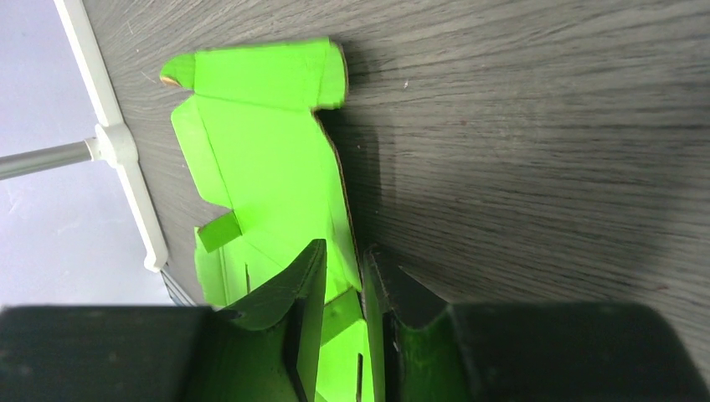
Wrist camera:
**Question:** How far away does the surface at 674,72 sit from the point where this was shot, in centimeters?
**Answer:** ~6.4 centimeters.

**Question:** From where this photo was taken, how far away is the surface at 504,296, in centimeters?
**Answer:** ~10.9 centimeters.

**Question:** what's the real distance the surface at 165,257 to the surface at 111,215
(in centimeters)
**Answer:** ~15.4 centimeters.

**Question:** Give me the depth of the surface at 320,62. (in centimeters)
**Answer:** ~12.7 centimeters.

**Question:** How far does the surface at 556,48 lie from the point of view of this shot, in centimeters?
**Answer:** ~7.6 centimeters.

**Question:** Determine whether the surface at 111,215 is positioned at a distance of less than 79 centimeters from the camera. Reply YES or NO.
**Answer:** YES.

